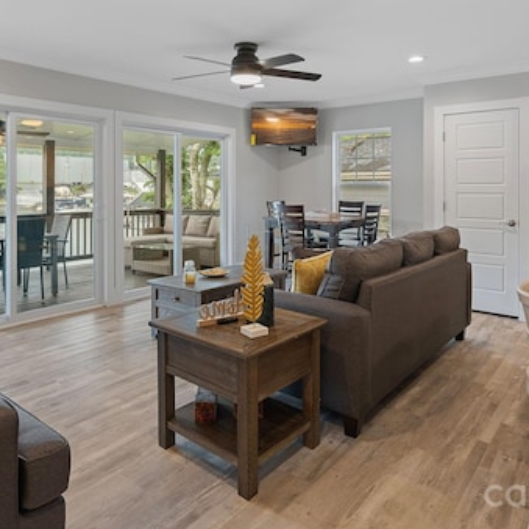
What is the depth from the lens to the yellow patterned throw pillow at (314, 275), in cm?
289.8
